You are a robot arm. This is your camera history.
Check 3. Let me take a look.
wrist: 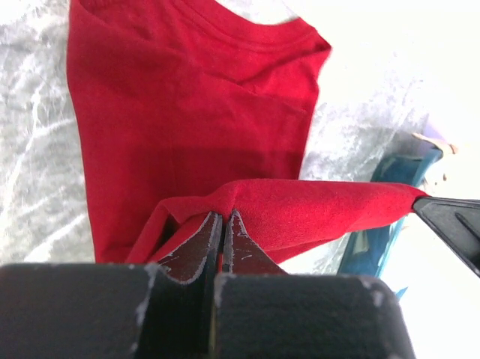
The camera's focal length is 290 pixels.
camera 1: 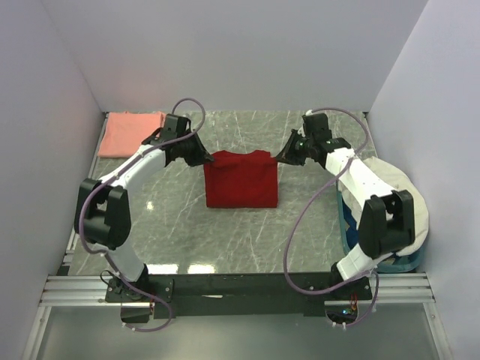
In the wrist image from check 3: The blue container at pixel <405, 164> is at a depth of 20.6 in.
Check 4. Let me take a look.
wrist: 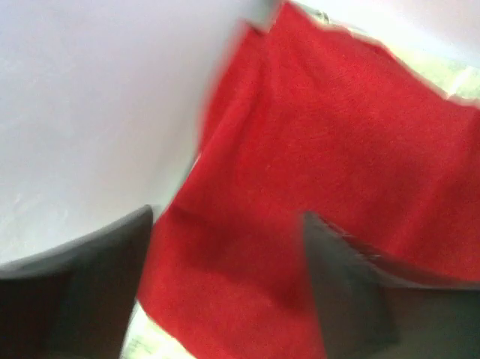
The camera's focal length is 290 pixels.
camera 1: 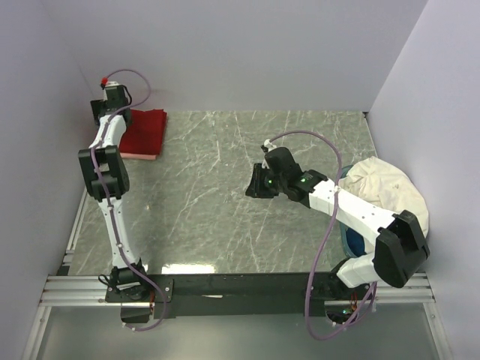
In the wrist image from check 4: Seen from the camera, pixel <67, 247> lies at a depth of 3.6 in.
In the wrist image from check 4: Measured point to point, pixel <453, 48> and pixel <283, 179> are 5.4 in apart.
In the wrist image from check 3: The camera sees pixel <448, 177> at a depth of 21.2 in.
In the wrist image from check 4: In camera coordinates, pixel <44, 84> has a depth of 5.8 in.
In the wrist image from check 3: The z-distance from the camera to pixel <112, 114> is 8.5 in.
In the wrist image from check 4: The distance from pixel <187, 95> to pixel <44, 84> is 4.4 in.
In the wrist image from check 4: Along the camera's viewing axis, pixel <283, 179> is 7.6 in out.
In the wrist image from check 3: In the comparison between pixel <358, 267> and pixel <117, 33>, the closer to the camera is pixel <117, 33>.
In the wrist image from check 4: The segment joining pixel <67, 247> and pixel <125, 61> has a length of 5.2 in.
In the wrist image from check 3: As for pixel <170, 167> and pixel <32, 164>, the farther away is pixel <170, 167>.
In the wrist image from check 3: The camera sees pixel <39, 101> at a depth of 7.5 in.
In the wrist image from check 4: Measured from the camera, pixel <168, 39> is 7.8 in away.
